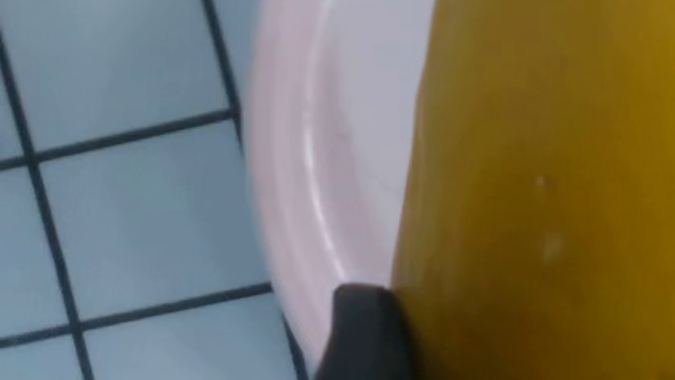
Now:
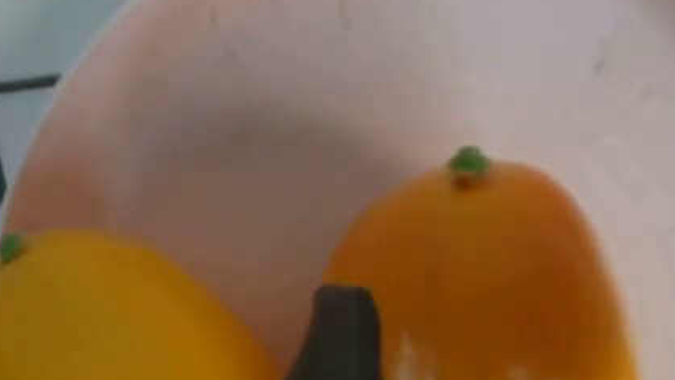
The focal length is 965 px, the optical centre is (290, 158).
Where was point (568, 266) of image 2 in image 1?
out of view
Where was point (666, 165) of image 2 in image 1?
out of view
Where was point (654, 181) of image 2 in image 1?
out of view
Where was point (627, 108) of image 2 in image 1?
out of view
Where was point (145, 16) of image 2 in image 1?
out of view
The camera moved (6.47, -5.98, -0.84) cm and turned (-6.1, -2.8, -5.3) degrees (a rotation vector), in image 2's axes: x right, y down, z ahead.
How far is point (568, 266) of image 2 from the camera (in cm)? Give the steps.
Same point in image 1: out of view, so can't triangulate
Estimated depth ≈ 14.6 cm
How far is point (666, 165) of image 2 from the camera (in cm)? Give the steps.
Same point in image 1: out of view, so can't triangulate
Estimated depth ≈ 19.7 cm
